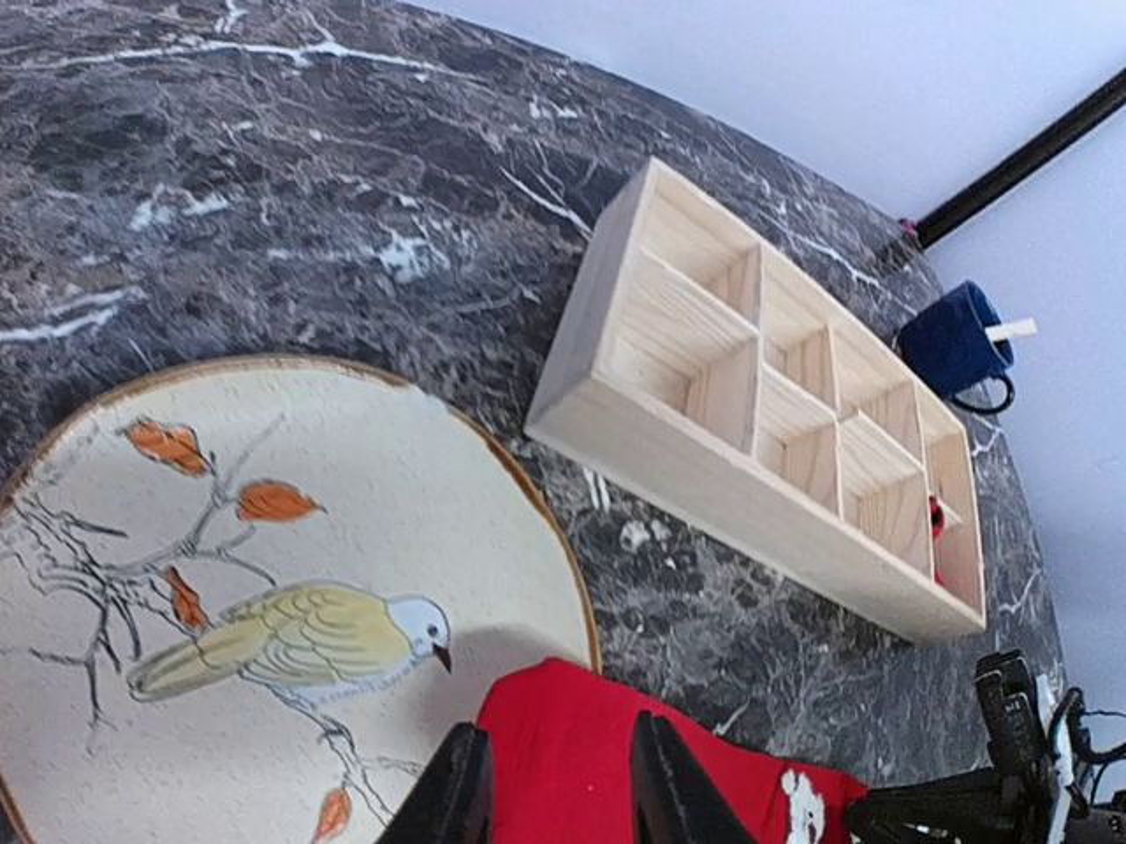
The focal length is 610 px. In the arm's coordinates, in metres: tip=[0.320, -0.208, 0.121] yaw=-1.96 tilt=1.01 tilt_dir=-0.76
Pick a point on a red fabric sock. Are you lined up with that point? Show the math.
Red fabric sock: at (556, 721)
Where the gripper would land if lowered straight down: (397, 729)
Gap right in the image ≈ 0.050 m
Gap up in the image ≈ 0.003 m
Image right, in the arm's axes = (cos(yaw), sin(yaw)) = (cos(-1.96), sin(-1.96)) = (-0.379, -0.925)
Image up, in the arm's axes = (-sin(yaw), cos(yaw)) = (0.925, -0.379)
Move = gap right × image right + gap up × image up = 0.050 × (-0.379, -0.925) + 0.003 × (0.925, -0.379) = (-0.016, -0.047) m
Goal = tip + move = (0.320, -0.208) + (-0.016, -0.047) = (0.304, -0.255) m
Length of the move = √((-0.016)² + (-0.047)²) = 0.050 m
Lined up (within 0.02 m)? 0.050 ≥ 0.02, so no
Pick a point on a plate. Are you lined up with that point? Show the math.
Plate: at (278, 567)
Where the gripper would land if lowered straight down: (397, 729)
Gap right in the image ≈ -0.041 m
Gap up in the image ≈ 0.047 m
Image right, in the arm's axes = (cos(yaw), sin(yaw)) = (cos(-1.96), sin(-1.96)) = (-0.379, -0.925)
Image up, in the arm's axes = (-sin(yaw), cos(yaw)) = (0.925, -0.379)
Move = gap right × image right + gap up × image up = -0.041 × (-0.379, -0.925) + 0.047 × (0.925, -0.379) = (0.059, 0.020) m
Goal = tip + move = (0.320, -0.208) + (0.059, 0.020) = (0.379, -0.188) m
Length of the move = √(0.059² + 0.020²) = 0.062 m
Lined up (within 0.02 m)? 0.062 ≥ 0.02, so no
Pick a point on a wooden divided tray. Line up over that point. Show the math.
Wooden divided tray: at (709, 378)
Where the gripper would land if lowered straight down: (397, 729)
Gap right in the image ≈ 0.138 m
Gap up in the image ≈ 0.159 m
Image right, in the arm's axes = (cos(yaw), sin(yaw)) = (cos(-1.96), sin(-1.96)) = (-0.379, -0.925)
Image up, in the arm's axes = (-sin(yaw), cos(yaw)) = (0.925, -0.379)
Move = gap right × image right + gap up × image up = 0.138 × (-0.379, -0.925) + 0.159 × (0.925, -0.379) = (0.095, -0.188) m
Goal = tip + move = (0.320, -0.208) + (0.095, -0.188) = (0.415, -0.396) m
Length of the move = √(0.095² + (-0.188)²) = 0.211 m
Already lined up (within 0.02 m)? 0.211 ≥ 0.02, so no
